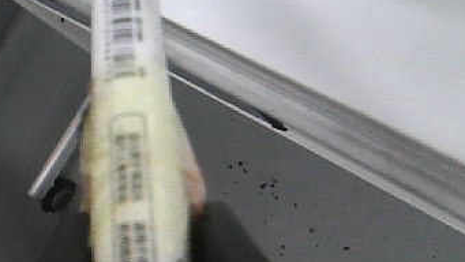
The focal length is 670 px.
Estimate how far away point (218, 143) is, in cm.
113.3
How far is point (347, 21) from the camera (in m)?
0.207
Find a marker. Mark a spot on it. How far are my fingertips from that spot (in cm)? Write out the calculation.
Where the fingertips would meet: pixel (152, 261), depth ≈ 11.7 cm
Marker: pixel (145, 186), depth ≈ 10.3 cm
Forward = object depth − fingertip depth = 10.3 − 11.7 = -1.4 cm
Right of the fingertips ≈ -0.1 cm
Down from the fingertips ≈ -1.5 cm
Total distance = √(forward² + right² + down²) = √((-1.4)² + (-0.1)² + (-1.5)²) = 2.1 cm
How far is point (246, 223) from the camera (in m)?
1.072
